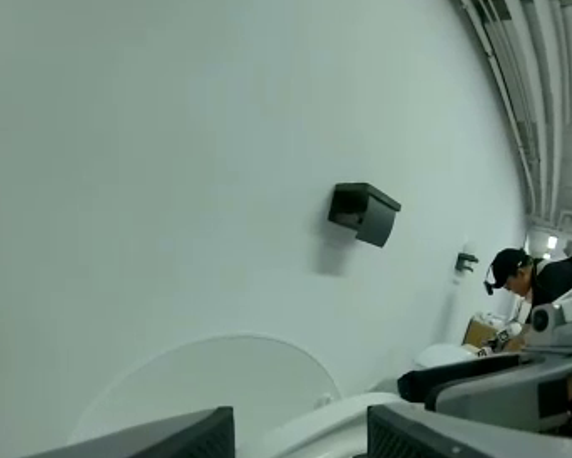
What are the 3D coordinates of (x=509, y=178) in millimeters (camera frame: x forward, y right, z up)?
(2157, 2310, 655)

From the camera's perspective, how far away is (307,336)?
26.26 inches

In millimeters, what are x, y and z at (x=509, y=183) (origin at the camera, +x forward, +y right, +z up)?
(2180, 2337, 607)

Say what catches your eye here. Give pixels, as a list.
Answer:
- seat (302, 443)

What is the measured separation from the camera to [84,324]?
0.358 m

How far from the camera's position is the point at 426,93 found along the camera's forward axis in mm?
934

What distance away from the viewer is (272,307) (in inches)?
23.22

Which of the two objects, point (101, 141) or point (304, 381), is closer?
point (304, 381)

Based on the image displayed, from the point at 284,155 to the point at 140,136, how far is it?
29.5 centimetres

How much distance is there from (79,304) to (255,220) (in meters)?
0.372

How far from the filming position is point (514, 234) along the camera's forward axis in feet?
9.295

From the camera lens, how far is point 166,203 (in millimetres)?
441

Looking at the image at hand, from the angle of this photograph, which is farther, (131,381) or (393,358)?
(393,358)

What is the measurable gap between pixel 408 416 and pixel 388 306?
3.139 ft

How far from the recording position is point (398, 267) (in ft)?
3.019

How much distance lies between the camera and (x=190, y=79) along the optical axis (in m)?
0.443

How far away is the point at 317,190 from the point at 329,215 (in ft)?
0.252

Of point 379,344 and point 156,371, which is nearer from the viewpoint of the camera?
point 156,371
